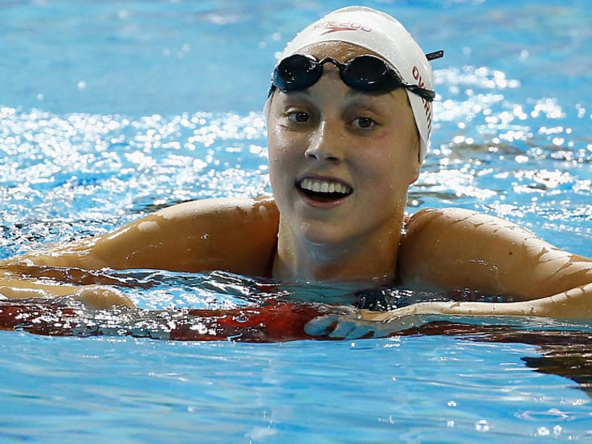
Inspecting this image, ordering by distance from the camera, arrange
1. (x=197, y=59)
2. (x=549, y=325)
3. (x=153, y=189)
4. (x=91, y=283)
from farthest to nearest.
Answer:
(x=197, y=59) > (x=153, y=189) > (x=91, y=283) > (x=549, y=325)

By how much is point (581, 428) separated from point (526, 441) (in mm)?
190

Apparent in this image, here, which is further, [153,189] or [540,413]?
[153,189]

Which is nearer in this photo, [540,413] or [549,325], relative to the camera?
[540,413]

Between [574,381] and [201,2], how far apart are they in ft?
56.8

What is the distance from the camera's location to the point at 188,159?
1296cm

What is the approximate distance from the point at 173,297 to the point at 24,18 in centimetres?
1427

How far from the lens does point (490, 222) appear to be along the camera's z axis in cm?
711

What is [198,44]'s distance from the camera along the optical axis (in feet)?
63.9

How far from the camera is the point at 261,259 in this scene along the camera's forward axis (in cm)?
787

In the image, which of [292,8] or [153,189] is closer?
[153,189]

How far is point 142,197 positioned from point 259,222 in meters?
3.31

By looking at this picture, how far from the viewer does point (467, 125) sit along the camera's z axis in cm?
1456

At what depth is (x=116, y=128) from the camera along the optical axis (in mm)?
14161

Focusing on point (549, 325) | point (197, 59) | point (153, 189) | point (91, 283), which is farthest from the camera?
point (197, 59)

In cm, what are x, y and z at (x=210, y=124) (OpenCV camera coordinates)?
(-57, -65, 1467)

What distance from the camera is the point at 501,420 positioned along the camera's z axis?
502 centimetres

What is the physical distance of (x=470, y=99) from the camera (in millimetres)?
15927

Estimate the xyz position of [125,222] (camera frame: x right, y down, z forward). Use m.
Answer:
(-0.78, 0.00, 10.01)

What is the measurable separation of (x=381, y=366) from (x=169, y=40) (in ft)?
46.7

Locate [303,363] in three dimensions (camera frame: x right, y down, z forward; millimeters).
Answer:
(19, 370, 5747)

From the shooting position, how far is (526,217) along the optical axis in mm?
10757

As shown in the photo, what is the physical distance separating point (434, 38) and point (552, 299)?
44.3 ft
